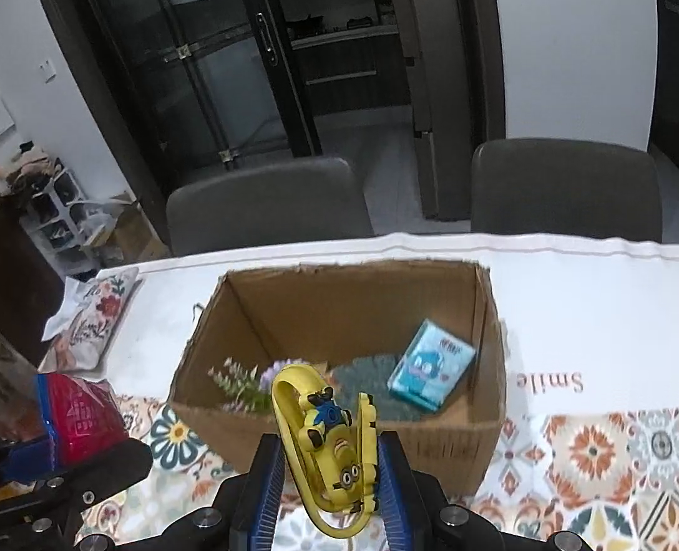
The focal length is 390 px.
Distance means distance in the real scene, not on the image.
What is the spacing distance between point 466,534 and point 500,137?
4.570ft

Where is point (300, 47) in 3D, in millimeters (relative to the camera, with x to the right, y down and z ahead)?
(-299, -1930, 2804)

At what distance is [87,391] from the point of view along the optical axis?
4.88 inches

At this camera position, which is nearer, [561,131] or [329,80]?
[561,131]

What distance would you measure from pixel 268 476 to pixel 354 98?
3.374 meters

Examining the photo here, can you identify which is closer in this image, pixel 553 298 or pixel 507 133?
pixel 553 298

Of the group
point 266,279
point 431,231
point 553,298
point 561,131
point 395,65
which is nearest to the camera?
point 266,279

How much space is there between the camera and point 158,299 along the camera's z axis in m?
0.610

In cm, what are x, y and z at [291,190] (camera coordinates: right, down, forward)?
(-7.7, -14.2, 62.1)

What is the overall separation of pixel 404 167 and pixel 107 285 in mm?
2019

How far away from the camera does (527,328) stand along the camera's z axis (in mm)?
416

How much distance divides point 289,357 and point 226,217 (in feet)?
1.125

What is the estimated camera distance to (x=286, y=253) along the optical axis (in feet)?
2.024

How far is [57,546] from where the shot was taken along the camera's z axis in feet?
0.198

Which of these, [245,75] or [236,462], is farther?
[245,75]

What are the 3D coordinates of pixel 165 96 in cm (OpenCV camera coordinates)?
(-71.6, -79.3, 139.5)

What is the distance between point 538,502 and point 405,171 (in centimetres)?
218.5

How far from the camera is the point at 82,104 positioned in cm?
128.1

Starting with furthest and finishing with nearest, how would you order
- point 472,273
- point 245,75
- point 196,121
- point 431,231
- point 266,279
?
point 431,231 > point 196,121 > point 245,75 > point 266,279 > point 472,273

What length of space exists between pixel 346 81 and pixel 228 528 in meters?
3.375

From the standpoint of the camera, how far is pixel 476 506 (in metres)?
0.282

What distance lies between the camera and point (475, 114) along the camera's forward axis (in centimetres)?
135.1

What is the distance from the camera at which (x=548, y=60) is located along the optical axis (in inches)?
38.70
